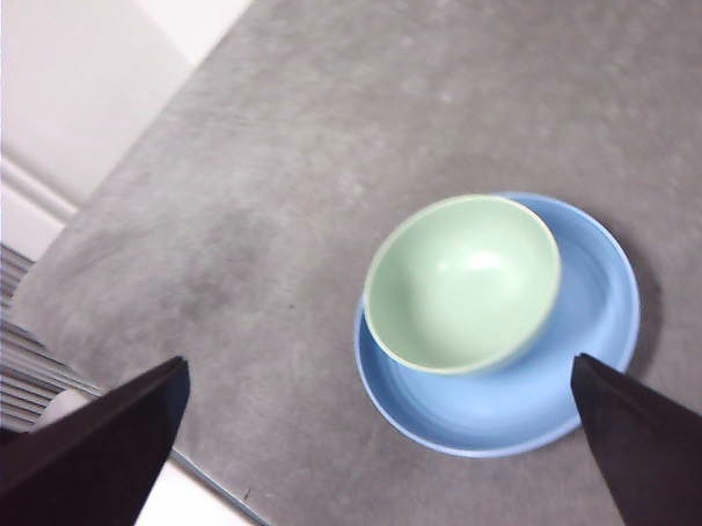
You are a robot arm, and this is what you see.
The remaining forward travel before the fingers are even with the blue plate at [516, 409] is seven inches.
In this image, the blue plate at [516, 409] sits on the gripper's right.
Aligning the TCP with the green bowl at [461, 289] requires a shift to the right.
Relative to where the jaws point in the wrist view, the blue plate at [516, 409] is six inches down.
